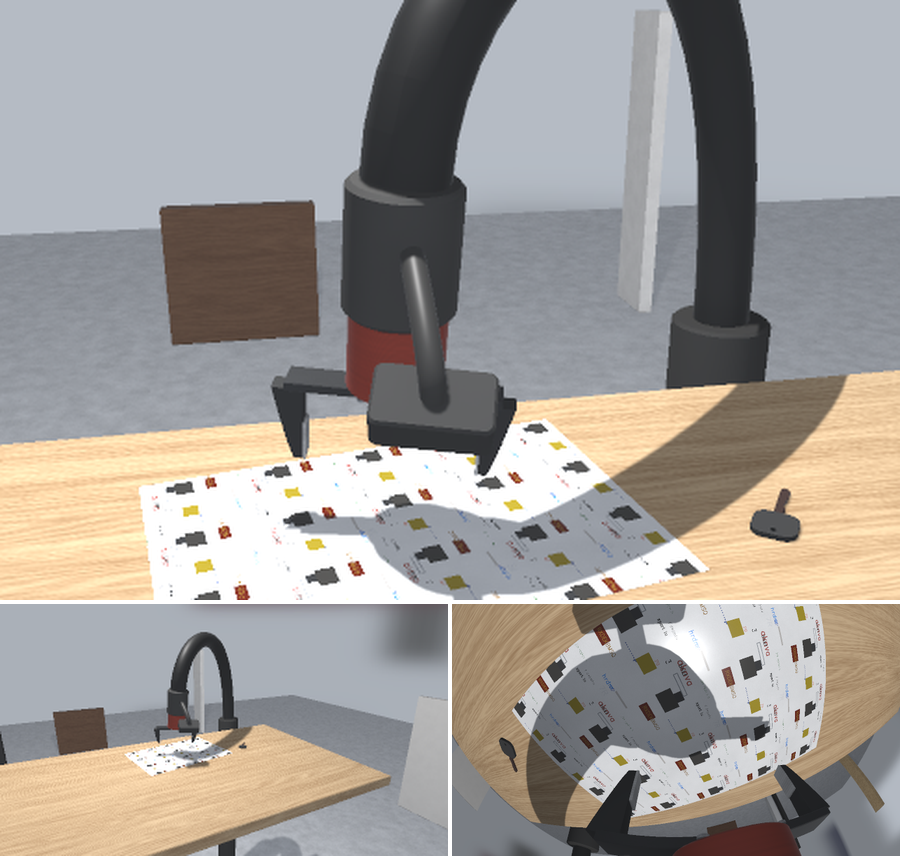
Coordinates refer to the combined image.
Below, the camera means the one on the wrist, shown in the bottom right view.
EE-frame delta to the sheet of paper:
Left: 0.022m, up: 0.044m and forward: 0.031m.
the key fingertip range:
0.235m.
